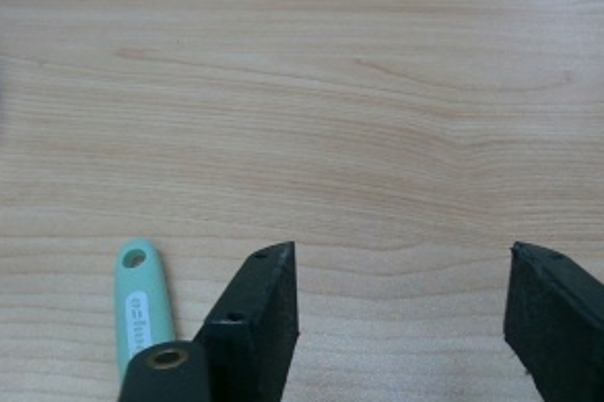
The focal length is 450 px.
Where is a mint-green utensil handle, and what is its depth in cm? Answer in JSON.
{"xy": [145, 318], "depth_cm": 14.1}
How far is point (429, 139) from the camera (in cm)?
18.3
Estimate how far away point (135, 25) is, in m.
0.227
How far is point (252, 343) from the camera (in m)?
0.070
